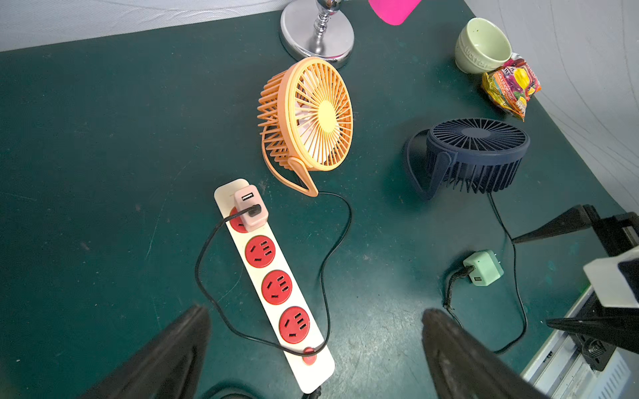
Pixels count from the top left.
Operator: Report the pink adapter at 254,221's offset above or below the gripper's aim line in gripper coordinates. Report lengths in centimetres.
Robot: 4.2 cm down.
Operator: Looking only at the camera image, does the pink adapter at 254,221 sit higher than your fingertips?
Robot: Yes.
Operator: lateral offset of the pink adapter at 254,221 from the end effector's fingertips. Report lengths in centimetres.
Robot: 6.5 cm left.
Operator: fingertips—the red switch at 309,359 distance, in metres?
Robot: About 0.197 m.
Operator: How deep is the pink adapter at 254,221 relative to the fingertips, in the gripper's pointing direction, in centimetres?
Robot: About 13.4 cm.
